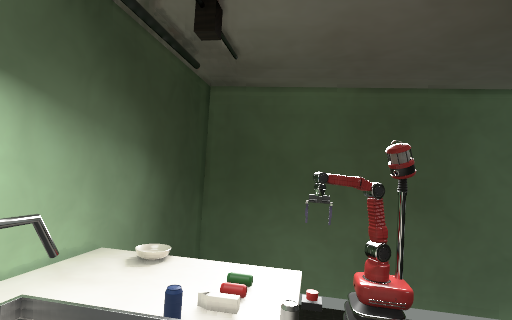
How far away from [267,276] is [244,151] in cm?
252.4

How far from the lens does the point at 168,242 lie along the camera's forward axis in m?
3.295

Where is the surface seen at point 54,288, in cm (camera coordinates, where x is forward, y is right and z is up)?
(141.9, -91.8, -58.6)

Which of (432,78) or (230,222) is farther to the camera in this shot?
(230,222)

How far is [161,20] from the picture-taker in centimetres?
246.5

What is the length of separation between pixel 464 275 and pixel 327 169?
1971 mm

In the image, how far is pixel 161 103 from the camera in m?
2.985

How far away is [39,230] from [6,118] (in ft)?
3.339

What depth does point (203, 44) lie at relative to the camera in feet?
9.466

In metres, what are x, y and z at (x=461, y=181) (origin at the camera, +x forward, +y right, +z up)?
(3.668, 2.421, -0.253)

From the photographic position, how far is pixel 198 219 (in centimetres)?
413.7

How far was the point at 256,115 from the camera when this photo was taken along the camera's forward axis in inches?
163.69

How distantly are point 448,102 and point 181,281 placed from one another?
12.079 feet

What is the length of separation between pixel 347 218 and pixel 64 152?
314.5 centimetres

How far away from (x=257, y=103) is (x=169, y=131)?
1.414 meters

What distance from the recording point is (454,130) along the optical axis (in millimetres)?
3711

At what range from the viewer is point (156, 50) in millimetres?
2841

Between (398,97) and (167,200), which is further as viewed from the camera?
(398,97)

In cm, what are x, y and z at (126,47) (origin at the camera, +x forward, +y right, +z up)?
(239.9, -99.8, 86.7)

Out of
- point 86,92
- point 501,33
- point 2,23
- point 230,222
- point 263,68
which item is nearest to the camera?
point 2,23

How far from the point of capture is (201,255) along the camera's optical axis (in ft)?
13.756

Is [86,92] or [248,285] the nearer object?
[248,285]

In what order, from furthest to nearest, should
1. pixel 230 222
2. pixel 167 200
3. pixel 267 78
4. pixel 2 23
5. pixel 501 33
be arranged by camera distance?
1. pixel 230 222
2. pixel 267 78
3. pixel 167 200
4. pixel 501 33
5. pixel 2 23
